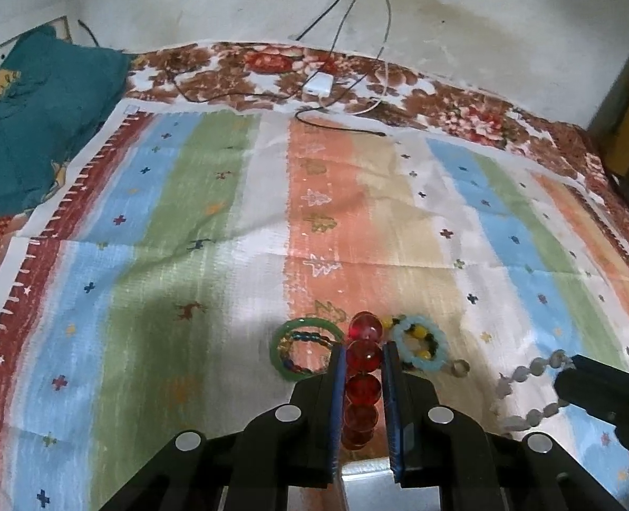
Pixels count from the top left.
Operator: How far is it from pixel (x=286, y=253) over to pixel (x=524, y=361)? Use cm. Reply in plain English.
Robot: Just about 31.6 cm.
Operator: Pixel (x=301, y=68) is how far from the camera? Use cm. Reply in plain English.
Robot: It's 81.5 cm away.
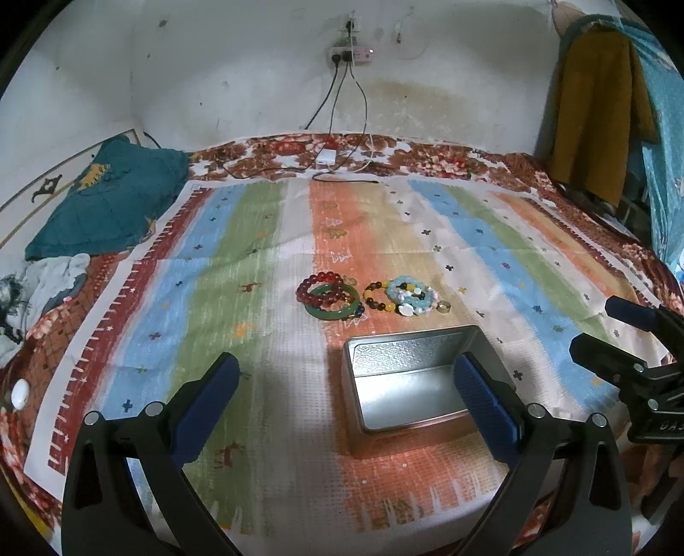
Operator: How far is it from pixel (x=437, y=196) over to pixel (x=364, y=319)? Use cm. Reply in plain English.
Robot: Just about 53.7 cm.
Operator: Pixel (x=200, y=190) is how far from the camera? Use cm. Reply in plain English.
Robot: It's 68.2 cm away.
